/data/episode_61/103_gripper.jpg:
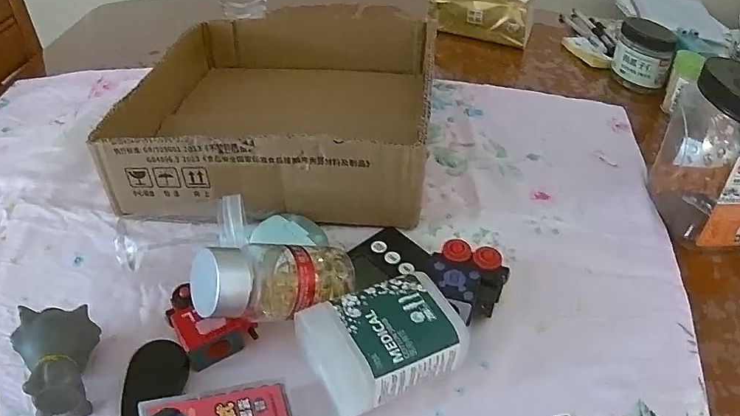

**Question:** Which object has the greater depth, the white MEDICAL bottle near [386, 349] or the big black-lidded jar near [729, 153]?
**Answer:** the big black-lidded jar

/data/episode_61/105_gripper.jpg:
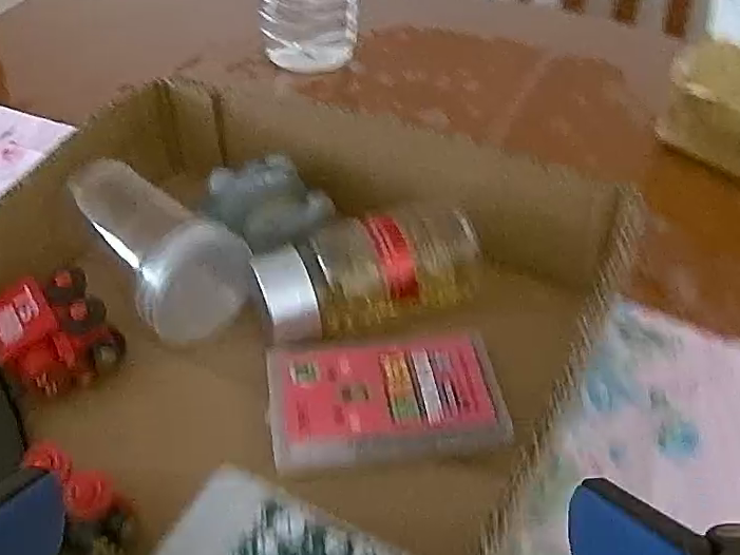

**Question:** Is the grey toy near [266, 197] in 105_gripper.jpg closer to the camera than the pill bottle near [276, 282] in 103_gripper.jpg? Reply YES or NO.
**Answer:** NO

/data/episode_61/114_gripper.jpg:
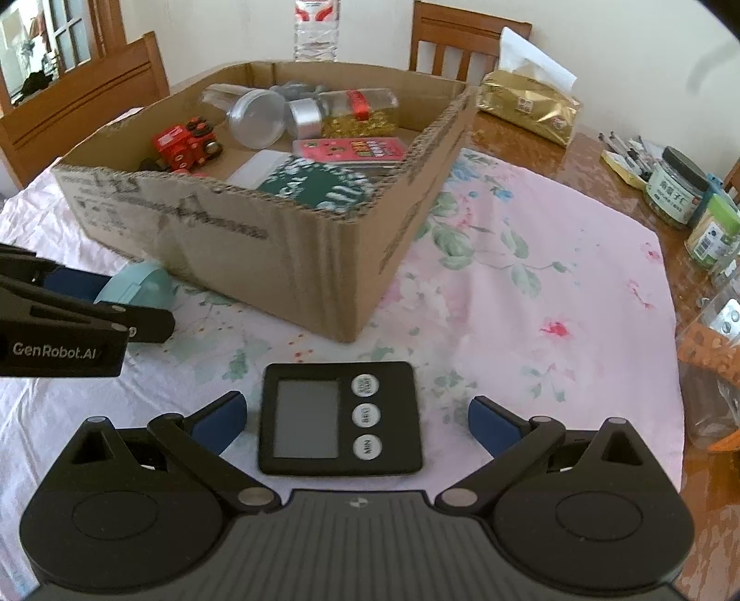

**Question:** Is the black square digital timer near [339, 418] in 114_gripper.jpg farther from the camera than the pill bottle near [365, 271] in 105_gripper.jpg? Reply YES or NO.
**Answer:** NO

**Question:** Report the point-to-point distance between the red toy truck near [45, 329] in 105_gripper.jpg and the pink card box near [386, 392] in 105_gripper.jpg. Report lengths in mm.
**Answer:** approximately 138 mm

